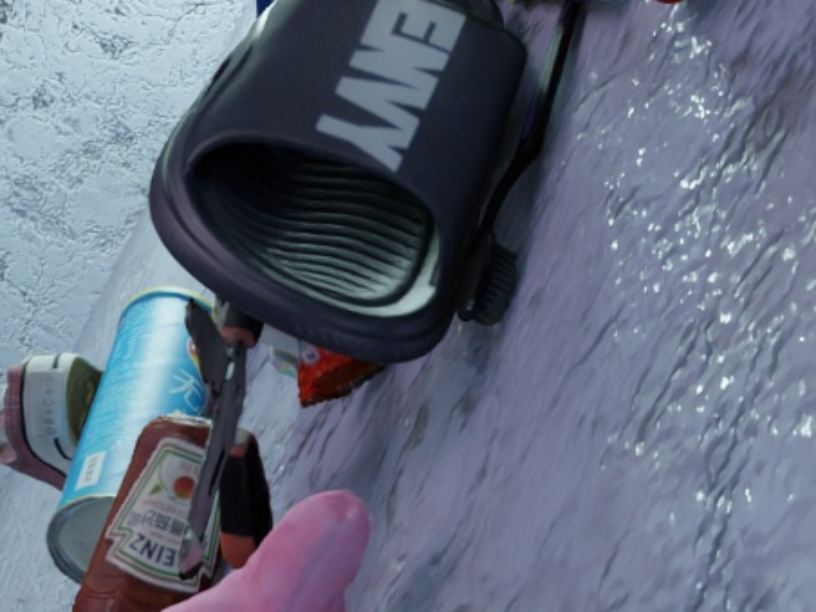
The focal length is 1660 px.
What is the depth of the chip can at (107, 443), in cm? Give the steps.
Edge pixels: (180, 288), (77, 582)
True size across the line of sight ≈ 18.4 cm
Size in pixels = √((180 - 77)² + (582 - 288)²) = 312 px
Depth = focal length × true size / size in pixels = 1660 × 18.4 / 312 = 97.9 cm
